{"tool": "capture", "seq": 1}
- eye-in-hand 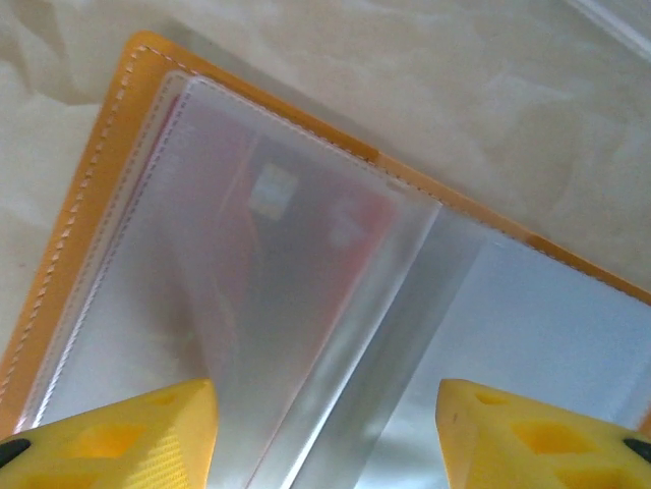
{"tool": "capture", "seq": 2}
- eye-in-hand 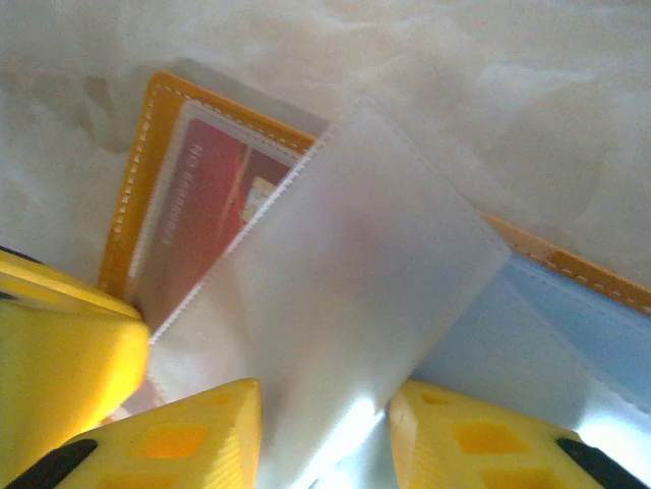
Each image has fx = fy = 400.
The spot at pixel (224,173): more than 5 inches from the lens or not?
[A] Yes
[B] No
B
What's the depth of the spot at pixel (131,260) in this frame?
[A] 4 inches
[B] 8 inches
A
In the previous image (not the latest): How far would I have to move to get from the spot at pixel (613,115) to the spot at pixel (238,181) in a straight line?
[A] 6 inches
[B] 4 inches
B
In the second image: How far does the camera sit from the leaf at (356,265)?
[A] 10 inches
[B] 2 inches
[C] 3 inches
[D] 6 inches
C
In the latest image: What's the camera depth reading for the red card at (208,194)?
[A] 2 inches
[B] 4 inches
B
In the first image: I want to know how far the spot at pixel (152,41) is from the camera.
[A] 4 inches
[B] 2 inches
A
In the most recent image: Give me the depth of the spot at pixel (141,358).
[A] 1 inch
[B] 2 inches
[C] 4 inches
C
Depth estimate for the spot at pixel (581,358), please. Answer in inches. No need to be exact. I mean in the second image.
3 inches.
